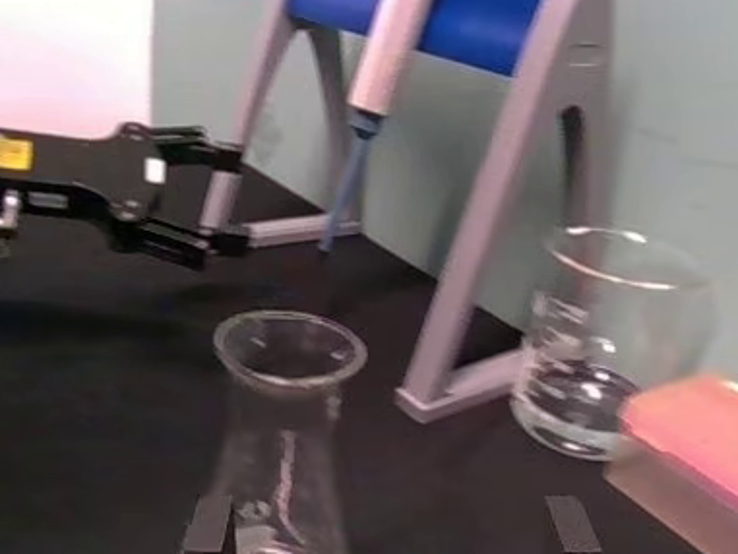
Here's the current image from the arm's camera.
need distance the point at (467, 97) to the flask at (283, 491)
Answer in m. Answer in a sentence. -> The vector from the point at (467, 97) to the flask at (283, 491) has a length of 0.458 meters.
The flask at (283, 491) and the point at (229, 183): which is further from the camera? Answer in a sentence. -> Comparing the flask at (283, 491) with the point at (229, 183), the object at greater depth is the point at (229, 183).
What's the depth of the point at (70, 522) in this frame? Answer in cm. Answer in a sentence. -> From the viewpoint of this photo, the point at (70, 522) is 34.7 centimeters away.
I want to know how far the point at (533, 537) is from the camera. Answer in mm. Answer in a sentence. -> Measured from the camera, the point at (533, 537) is 383 millimeters away.
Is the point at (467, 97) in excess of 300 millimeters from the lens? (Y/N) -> Y
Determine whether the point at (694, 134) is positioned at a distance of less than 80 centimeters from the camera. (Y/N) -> Y
